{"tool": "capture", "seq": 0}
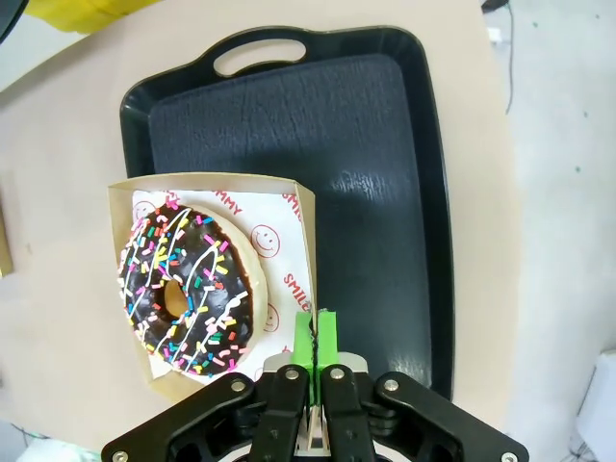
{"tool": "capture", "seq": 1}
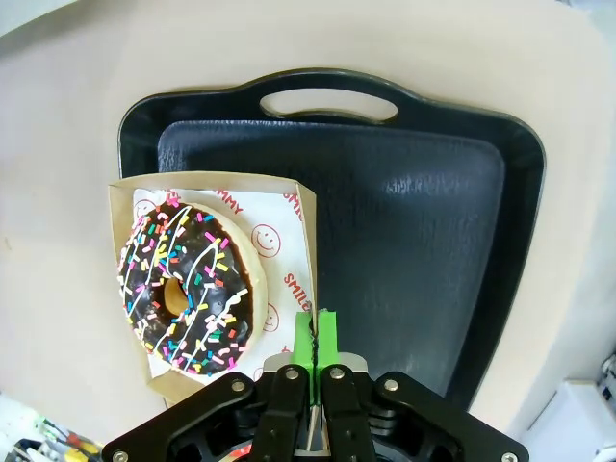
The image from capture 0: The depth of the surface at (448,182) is 30 cm.
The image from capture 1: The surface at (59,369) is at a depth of 37 cm.
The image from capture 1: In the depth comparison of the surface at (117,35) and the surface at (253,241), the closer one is the surface at (253,241).
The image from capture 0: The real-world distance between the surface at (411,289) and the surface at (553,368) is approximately 148 cm.
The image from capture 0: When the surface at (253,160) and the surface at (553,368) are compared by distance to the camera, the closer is the surface at (253,160).
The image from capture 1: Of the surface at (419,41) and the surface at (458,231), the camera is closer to the surface at (419,41).
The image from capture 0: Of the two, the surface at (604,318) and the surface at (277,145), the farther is the surface at (604,318).
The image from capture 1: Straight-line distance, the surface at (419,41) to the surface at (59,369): 54 cm.
